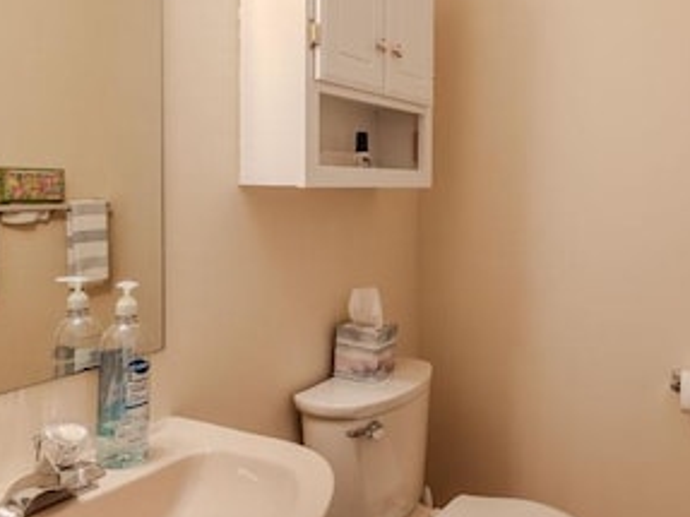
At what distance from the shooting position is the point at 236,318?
1437 mm

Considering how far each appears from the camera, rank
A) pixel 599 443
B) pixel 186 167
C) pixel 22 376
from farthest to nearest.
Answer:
pixel 599 443 → pixel 186 167 → pixel 22 376

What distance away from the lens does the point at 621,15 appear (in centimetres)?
166

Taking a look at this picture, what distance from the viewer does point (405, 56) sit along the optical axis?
5.11 feet

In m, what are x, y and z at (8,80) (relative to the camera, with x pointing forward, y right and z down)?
(1.04, -0.49, -0.27)

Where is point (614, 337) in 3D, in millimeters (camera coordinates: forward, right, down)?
(1769, 785, 228)

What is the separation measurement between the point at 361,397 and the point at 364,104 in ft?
2.41

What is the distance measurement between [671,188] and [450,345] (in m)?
0.85

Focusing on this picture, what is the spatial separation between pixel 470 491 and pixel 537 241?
84 cm

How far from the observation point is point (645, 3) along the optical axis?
5.31ft

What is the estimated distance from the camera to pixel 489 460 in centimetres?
204

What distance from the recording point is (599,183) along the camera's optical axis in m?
1.75

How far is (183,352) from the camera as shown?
1324 mm

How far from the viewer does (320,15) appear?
1.28 metres

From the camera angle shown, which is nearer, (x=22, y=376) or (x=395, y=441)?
(x=22, y=376)

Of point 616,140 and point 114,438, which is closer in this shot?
point 114,438

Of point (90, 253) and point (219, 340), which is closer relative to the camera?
point (90, 253)

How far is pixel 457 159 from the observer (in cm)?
199

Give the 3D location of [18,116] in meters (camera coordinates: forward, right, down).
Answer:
(1.05, -0.48, -0.22)

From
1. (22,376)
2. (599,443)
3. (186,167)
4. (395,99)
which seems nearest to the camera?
(22,376)

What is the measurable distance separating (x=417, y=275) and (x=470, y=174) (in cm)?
38

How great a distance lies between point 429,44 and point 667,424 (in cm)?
124

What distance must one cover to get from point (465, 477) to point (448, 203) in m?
0.88
